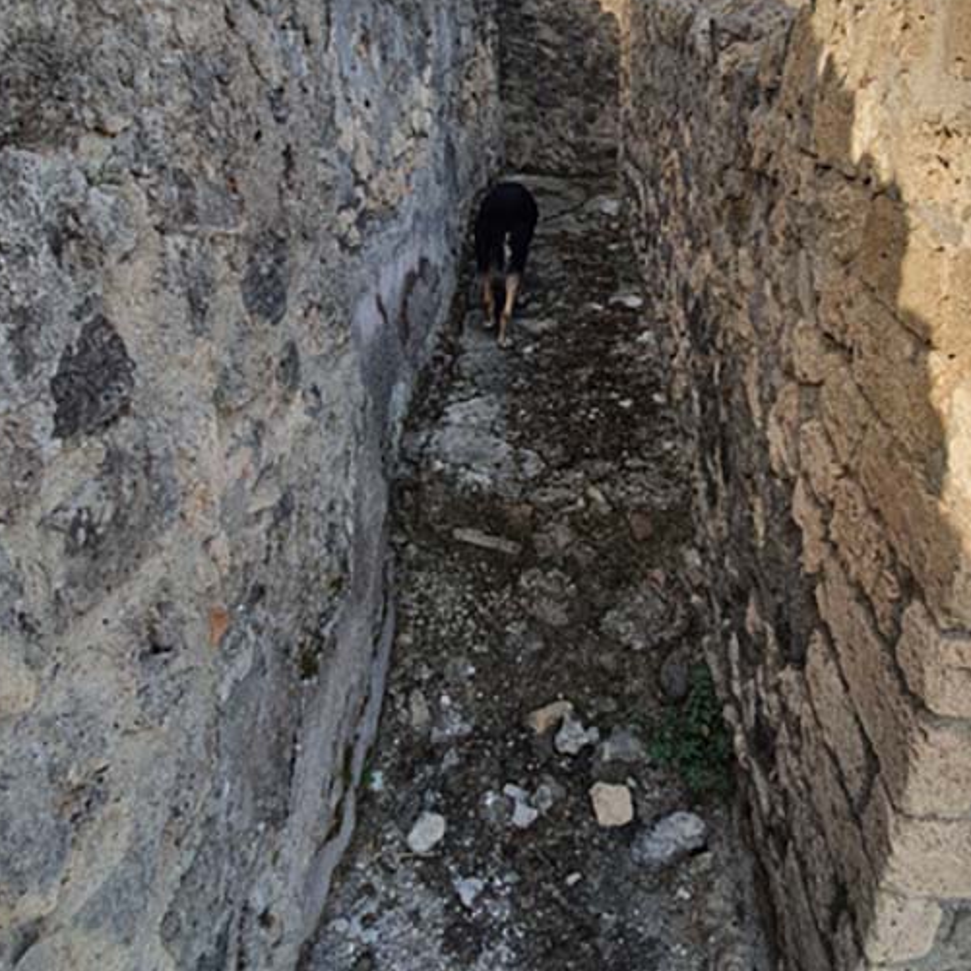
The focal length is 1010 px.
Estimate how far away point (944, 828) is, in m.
1.161
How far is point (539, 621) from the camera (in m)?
2.171
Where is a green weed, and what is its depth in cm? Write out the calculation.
Location: (694, 739)
Opposite edges: (692, 669), (700, 797)
Span in the image = sqrt((700 - 692)**2 + (797 - 669)**2) = 128 px
Physical span ~ 24.5 cm
Distance from the camera = focal length * physical span / span in the image = 1010 * 24.5 / 128 = 193.3 cm
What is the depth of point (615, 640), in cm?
213.1
